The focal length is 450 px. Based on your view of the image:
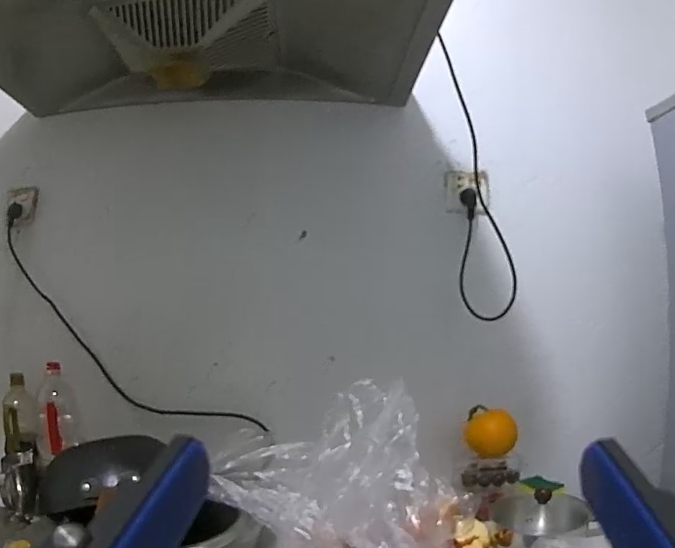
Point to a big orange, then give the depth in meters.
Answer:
(491, 431), 0.718 meters

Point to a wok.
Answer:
(188,547)

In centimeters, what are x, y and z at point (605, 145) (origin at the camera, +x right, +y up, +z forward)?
(65.1, 33.6, 94.3)

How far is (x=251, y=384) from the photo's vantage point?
2.740ft

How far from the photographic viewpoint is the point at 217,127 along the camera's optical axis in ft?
2.947

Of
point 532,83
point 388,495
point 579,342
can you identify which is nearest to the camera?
point 388,495

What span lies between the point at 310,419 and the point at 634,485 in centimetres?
79.9

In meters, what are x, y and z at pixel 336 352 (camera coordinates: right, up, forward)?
(-0.004, -0.150, 0.850)

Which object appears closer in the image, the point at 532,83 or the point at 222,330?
the point at 222,330

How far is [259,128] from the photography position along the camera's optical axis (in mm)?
901

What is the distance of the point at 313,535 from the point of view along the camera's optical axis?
55.0cm

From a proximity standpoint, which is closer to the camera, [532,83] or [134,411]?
[134,411]

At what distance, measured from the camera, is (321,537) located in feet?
1.796

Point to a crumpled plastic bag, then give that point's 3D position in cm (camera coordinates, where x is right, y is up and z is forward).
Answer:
[349, 474], at (1.2, -25.3, 53.2)

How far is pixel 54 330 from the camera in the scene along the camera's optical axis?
0.827 m

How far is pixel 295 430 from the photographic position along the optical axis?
82.7cm

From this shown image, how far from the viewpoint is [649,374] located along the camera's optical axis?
0.873 m

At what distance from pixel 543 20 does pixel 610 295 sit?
75.5 centimetres

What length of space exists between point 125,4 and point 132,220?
436mm

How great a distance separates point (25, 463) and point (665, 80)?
1.848 meters
